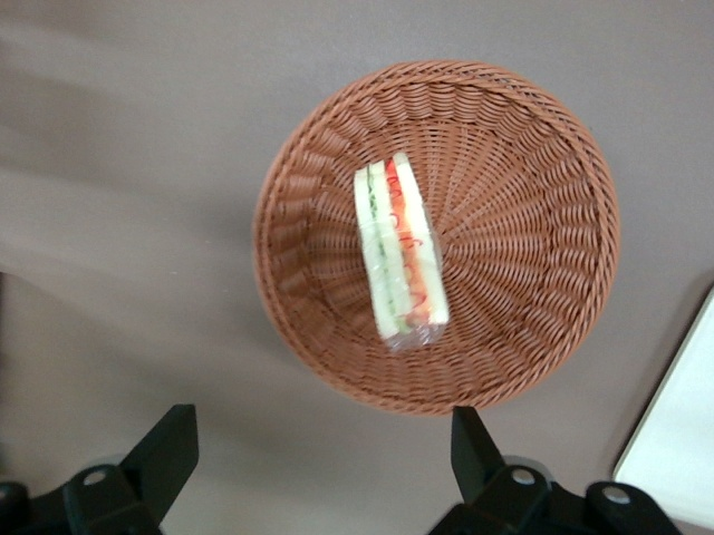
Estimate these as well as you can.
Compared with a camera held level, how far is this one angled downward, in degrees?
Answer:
75 deg.
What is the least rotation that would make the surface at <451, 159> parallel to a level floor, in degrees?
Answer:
11 deg.
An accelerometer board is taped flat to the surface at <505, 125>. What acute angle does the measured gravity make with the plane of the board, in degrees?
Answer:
23 deg.
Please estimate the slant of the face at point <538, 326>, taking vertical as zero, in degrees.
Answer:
29 deg.
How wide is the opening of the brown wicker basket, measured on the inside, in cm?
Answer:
27.3 cm.
